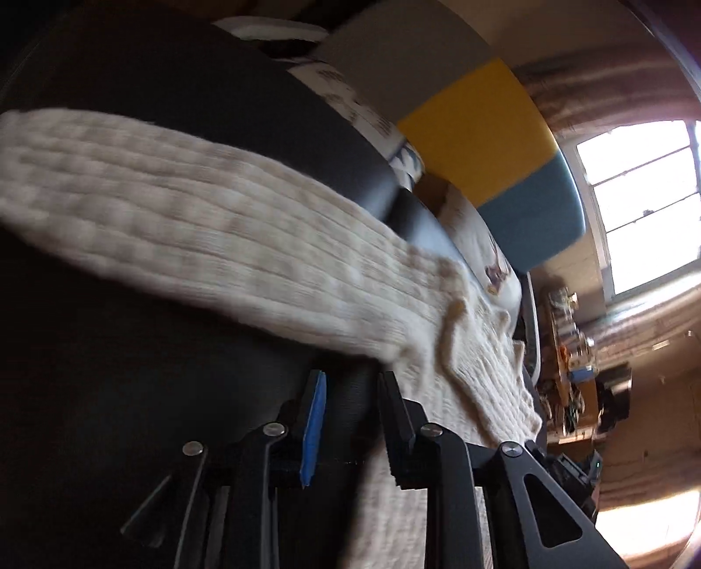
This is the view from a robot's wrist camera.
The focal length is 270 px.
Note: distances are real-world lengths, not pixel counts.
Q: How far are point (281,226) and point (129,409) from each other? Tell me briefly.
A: Around 14 cm.
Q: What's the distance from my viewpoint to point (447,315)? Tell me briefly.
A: Maybe 26 cm.
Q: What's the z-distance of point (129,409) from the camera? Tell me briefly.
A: Around 9 cm.
